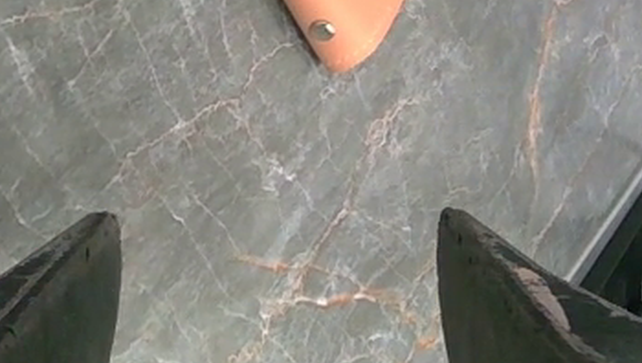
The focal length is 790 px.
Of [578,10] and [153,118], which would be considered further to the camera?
[578,10]

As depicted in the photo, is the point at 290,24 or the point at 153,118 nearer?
the point at 153,118

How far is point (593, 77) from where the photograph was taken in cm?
39.0

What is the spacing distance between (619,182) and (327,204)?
0.24 m

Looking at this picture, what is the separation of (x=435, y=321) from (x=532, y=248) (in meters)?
0.08

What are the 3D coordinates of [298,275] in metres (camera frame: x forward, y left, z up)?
(0.234, 0.007, -0.027)

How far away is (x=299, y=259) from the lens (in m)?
0.23

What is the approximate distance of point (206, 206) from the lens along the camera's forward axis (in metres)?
0.20

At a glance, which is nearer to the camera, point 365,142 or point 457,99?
point 365,142

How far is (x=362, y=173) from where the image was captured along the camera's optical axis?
0.832 ft

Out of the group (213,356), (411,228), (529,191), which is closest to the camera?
(213,356)

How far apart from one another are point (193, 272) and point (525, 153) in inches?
7.25

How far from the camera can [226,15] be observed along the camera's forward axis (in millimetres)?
206

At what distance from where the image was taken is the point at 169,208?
0.20m

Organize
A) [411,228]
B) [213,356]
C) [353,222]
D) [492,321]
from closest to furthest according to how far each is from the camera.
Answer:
[492,321] → [213,356] → [353,222] → [411,228]

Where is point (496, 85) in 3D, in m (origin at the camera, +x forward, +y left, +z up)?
(0.316, -0.069, 0.038)

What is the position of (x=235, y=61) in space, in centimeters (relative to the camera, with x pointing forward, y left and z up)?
(20.9, 2.3, 3.2)

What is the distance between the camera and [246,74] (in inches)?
8.38

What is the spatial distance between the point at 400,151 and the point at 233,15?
8.6cm

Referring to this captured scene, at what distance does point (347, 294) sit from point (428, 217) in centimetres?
5.0

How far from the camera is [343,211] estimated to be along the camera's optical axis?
0.814 feet

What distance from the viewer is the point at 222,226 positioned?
0.21m

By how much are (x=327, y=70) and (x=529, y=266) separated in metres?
0.13
